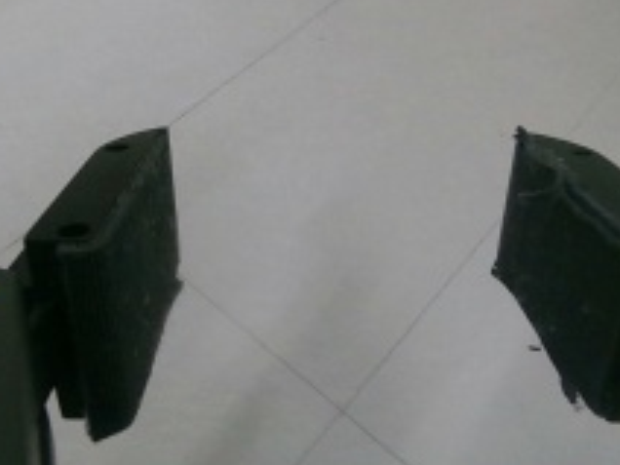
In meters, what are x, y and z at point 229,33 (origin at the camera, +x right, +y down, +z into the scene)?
(-0.027, -0.066, 0.212)

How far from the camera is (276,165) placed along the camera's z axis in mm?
184

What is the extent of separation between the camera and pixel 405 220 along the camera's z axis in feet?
0.576

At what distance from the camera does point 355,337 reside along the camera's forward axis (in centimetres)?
15.6

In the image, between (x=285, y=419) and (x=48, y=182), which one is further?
(x=48, y=182)

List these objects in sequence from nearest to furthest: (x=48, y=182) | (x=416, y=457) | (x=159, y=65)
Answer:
(x=416, y=457) < (x=48, y=182) < (x=159, y=65)

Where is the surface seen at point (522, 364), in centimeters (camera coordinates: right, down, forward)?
(5.2, 3.2, 15.6)

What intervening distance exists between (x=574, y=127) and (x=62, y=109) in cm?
15.7

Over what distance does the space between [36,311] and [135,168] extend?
28 millimetres

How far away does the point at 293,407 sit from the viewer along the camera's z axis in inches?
5.75

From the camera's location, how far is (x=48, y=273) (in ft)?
0.260

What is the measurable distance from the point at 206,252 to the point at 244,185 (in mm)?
24

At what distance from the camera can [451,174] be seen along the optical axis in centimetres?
18.5

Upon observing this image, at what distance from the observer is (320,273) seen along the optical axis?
0.166m

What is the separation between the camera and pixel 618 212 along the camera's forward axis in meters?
0.085

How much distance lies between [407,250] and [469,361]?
0.033 metres

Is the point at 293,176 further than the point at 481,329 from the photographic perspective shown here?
Yes

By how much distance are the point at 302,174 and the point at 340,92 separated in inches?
1.38

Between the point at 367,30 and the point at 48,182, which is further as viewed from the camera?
the point at 367,30

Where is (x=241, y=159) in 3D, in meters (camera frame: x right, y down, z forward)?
(-0.020, -0.021, 0.184)

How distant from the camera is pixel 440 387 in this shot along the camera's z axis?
15.1 cm

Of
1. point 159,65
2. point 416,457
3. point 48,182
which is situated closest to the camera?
point 416,457

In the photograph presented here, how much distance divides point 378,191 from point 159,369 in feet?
0.253
